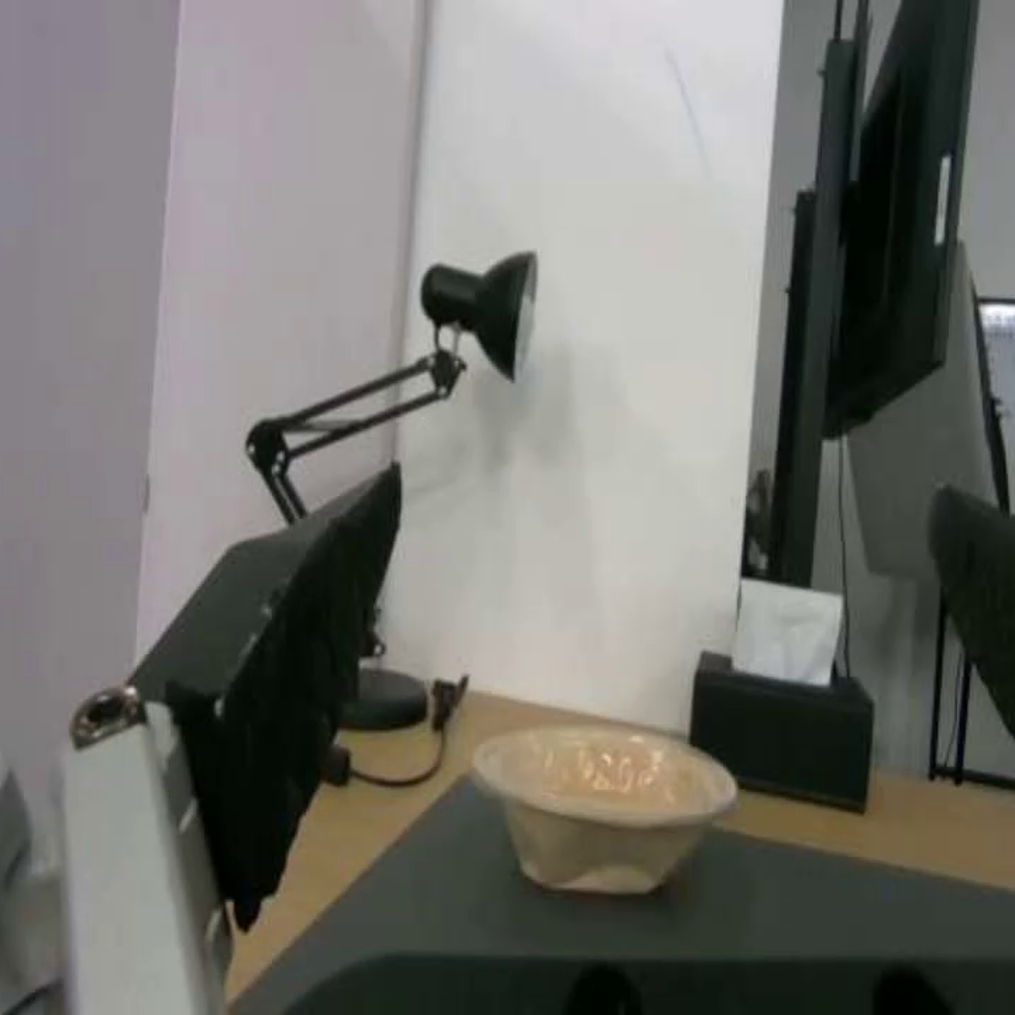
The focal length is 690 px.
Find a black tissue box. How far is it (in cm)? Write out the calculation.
Location: (787, 737)
Opposite edges: (692, 715), (870, 748)
Size in pixels = √((870 - 692)² + (748 - 715)²) = 181 px
Real size ≈ 19.5 cm
Depth = focal length × real size / size in pixels = 690 × 19.5 / 181 = 74.3 cm
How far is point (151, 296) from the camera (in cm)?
105.4
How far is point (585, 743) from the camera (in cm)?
61.9
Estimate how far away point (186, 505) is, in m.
1.060
